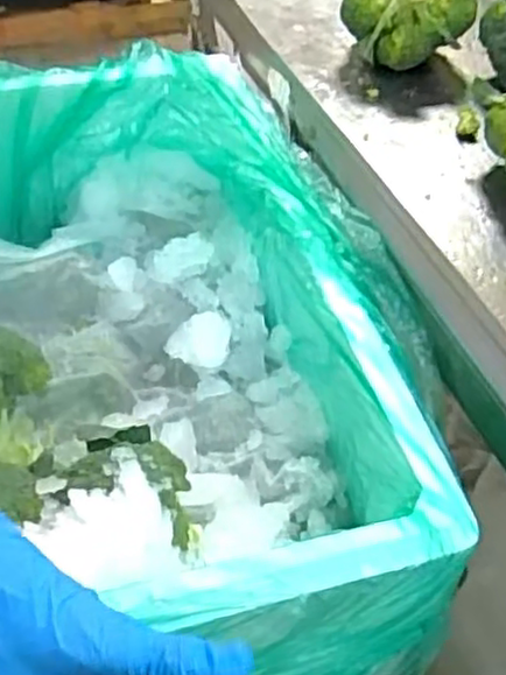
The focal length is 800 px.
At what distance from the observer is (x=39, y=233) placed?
0.822 m

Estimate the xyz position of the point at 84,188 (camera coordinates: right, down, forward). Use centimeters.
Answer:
(-16.5, -14.7, 80.2)

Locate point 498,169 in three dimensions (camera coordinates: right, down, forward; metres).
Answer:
(0.206, -0.141, 0.665)

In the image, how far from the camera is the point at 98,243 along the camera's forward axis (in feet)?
2.589

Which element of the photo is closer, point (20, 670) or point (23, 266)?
point (20, 670)

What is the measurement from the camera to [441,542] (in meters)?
0.472

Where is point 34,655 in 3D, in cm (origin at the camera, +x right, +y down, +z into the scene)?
(-9.2, 13.5, 34.1)

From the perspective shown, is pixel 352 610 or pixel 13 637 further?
pixel 352 610

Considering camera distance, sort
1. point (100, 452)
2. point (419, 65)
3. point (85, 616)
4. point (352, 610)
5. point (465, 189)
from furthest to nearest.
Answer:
point (419, 65) > point (465, 189) > point (100, 452) > point (352, 610) > point (85, 616)

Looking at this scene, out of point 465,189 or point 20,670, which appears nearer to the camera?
point 20,670

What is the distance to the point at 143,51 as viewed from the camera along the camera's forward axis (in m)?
0.751

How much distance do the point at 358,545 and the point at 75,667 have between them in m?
0.195

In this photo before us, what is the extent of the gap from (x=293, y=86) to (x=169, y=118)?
11.1 centimetres

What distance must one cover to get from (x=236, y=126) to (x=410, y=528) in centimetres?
38.5

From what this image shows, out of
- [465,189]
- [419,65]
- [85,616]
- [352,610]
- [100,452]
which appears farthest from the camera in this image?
[419,65]

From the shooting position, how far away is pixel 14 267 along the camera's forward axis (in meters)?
0.746

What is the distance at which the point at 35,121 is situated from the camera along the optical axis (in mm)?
764

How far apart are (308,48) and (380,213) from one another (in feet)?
0.777

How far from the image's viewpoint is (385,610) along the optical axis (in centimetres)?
50.9

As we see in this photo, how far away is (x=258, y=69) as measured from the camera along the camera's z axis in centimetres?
76.4

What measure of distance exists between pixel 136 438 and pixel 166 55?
0.372 meters

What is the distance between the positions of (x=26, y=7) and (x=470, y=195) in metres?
1.606

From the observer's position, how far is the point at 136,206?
812 millimetres
